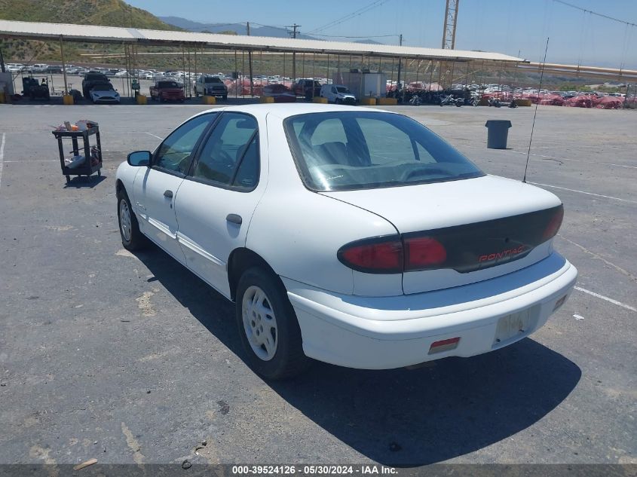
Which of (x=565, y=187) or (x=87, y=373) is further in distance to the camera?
(x=565, y=187)

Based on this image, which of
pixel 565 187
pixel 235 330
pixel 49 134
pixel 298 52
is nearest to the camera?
pixel 235 330

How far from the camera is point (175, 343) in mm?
3904

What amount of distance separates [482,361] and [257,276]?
1711 millimetres

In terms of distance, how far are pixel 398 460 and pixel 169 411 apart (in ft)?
4.36

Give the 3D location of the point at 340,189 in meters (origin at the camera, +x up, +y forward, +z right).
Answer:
(0.29, 3.13, 0.13)

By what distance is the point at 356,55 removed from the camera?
151 ft

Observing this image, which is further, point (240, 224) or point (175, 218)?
point (175, 218)

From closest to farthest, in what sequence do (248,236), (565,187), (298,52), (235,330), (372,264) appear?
(372,264) → (248,236) → (235,330) → (565,187) → (298,52)

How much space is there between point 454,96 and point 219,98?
20159 mm

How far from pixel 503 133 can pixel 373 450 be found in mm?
15278

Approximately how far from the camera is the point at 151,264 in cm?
556

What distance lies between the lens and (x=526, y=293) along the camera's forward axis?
3.04m

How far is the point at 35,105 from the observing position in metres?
31.8

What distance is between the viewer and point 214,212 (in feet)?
12.1

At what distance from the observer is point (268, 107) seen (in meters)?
4.05

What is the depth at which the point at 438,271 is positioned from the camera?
2783mm

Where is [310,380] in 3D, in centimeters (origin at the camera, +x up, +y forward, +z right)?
(-92, 344, -5)

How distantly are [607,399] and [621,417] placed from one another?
7.9 inches

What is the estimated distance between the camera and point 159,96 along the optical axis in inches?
1513

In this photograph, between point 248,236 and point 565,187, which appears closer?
point 248,236

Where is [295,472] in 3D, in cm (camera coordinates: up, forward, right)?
(-115, 263, -12)

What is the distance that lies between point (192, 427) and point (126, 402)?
0.50 m
